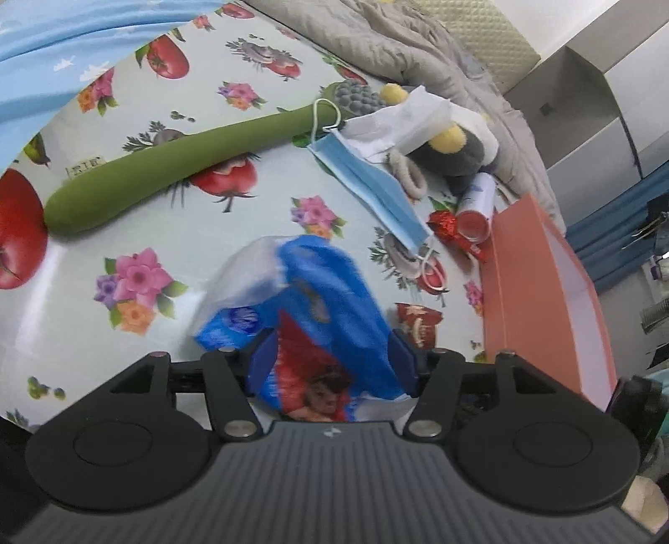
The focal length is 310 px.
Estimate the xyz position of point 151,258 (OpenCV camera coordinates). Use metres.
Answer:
(-0.122, -0.003, 0.185)

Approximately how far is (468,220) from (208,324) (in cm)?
39.6

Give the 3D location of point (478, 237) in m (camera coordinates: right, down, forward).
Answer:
(0.219, -0.038, 0.440)

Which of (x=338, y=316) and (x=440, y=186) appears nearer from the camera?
(x=338, y=316)

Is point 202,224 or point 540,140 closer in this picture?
point 202,224

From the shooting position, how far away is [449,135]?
1.231 ft

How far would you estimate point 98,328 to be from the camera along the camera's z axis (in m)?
0.145

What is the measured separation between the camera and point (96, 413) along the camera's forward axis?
52 millimetres

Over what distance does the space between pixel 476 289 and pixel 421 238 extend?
12.8cm

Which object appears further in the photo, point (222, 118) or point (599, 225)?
point (599, 225)

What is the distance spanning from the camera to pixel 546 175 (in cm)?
108.3

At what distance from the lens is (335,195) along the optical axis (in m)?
0.325

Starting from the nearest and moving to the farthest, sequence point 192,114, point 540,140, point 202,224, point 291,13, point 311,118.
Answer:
point 202,224 < point 192,114 < point 311,118 < point 291,13 < point 540,140

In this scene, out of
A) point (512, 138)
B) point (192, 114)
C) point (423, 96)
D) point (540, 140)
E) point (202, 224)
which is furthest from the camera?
point (540, 140)

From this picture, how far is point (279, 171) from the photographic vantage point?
294 millimetres

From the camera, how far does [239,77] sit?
333 mm

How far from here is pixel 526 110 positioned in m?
1.771

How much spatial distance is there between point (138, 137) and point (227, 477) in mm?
270

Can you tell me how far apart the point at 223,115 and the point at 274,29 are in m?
0.295

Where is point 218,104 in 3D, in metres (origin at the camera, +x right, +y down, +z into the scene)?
(-0.124, -0.170, 0.291)

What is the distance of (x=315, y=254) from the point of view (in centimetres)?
16.4

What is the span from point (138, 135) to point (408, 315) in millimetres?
287

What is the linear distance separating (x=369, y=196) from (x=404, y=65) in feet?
1.337
